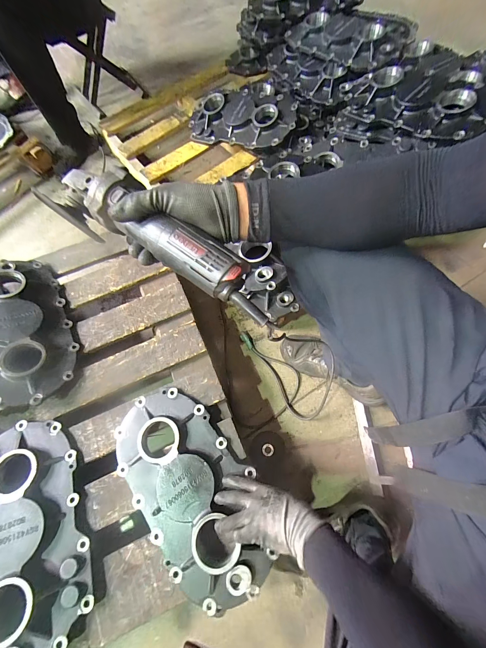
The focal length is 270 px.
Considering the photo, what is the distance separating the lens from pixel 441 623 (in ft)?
0.846

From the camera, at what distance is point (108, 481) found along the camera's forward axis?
0.553m

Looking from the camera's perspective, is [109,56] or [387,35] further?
[109,56]

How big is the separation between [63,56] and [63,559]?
1.762 m

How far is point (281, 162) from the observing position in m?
0.767

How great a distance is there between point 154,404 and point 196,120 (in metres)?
1.014

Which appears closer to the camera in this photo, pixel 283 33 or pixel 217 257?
pixel 217 257

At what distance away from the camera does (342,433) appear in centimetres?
69.0

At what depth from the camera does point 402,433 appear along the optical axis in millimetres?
385

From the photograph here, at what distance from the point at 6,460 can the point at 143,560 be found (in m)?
0.332

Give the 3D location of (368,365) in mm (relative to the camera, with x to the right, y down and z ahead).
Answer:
(188, 62, 400)

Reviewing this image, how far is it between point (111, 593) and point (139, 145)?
1257 mm

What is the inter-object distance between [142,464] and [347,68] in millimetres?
1290

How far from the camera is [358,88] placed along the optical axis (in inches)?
33.09

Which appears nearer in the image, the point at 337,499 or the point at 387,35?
the point at 337,499

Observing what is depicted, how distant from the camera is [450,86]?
713 mm

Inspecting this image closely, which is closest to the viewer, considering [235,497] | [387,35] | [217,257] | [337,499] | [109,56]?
[217,257]

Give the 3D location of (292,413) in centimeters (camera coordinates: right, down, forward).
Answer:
(13.2, 23.8, 71.3)

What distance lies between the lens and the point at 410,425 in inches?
14.56

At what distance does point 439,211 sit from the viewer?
11.37 inches

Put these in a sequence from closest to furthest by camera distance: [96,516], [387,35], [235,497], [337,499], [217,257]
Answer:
1. [217,257]
2. [235,497]
3. [96,516]
4. [337,499]
5. [387,35]

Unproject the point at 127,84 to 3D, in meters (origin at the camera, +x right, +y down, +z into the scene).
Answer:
(-0.520, -1.075, 1.197)

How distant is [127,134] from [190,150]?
1.237 ft
